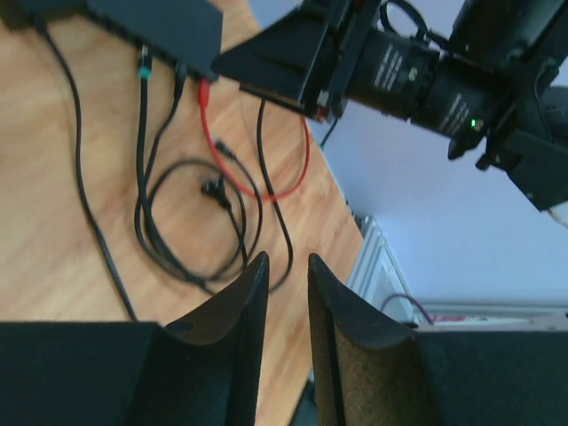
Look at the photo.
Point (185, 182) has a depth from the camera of 39.3 cm.
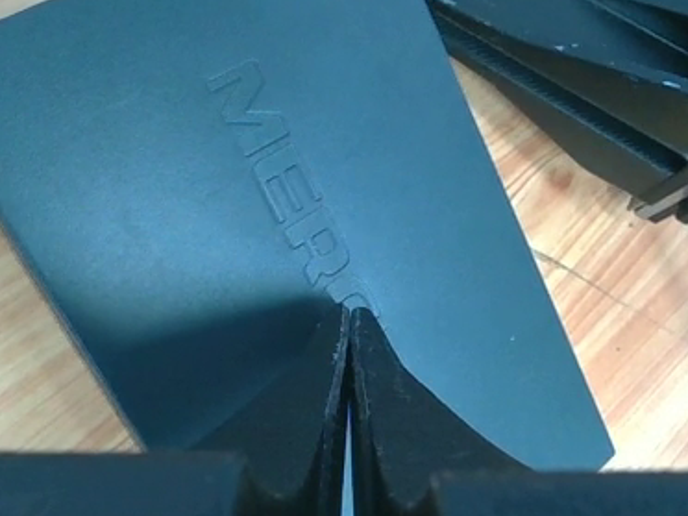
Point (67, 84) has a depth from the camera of 12.4 cm.
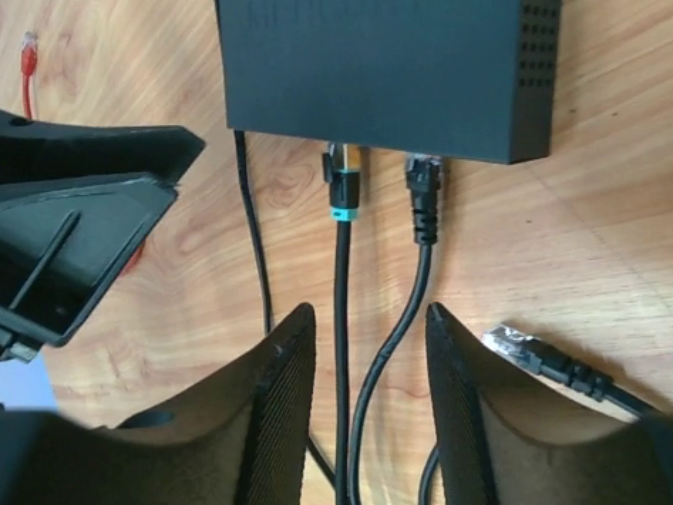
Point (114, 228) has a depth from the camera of 20.4 cm.
